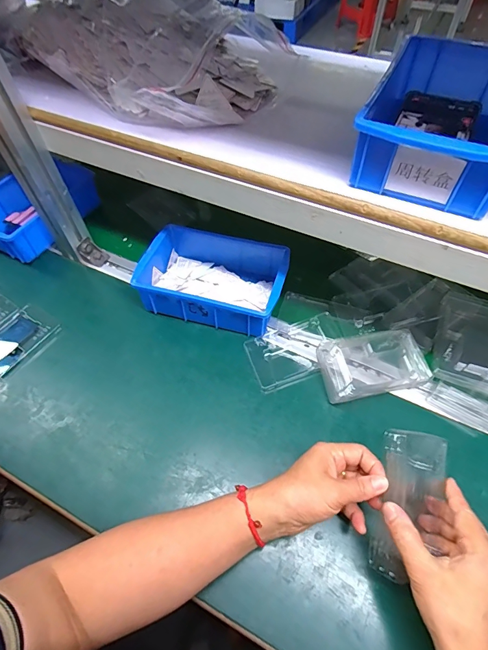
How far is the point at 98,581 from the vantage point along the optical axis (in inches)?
12.83

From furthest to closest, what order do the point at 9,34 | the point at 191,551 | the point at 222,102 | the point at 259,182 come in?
the point at 9,34, the point at 222,102, the point at 259,182, the point at 191,551

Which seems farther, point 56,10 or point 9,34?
point 9,34

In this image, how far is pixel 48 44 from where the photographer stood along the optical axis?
44.5cm

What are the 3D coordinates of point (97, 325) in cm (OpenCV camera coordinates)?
(-21.9, 0.0, 55.4)

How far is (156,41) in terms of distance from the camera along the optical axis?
425 millimetres

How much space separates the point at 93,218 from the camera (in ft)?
2.27

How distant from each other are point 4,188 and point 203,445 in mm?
567

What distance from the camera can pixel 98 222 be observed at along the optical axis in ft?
2.30

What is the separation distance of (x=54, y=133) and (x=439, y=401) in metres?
0.60

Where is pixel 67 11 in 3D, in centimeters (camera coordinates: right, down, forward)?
(-20.5, -36.4, 43.2)

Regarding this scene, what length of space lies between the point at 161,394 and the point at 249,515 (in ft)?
0.64

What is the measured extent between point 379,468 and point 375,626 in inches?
5.71

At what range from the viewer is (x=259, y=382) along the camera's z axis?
1.586 ft

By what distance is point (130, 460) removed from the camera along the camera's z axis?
1.457 feet

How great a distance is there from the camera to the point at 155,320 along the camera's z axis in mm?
556

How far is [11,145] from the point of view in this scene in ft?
1.50

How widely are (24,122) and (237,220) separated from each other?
1.837 ft

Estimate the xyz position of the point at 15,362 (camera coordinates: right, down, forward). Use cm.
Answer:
(-31.7, 5.3, 51.7)

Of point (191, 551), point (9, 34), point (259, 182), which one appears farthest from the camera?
point (9, 34)

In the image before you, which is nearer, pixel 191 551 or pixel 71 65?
pixel 191 551

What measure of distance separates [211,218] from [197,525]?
0.73 metres

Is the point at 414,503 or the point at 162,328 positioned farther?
the point at 162,328
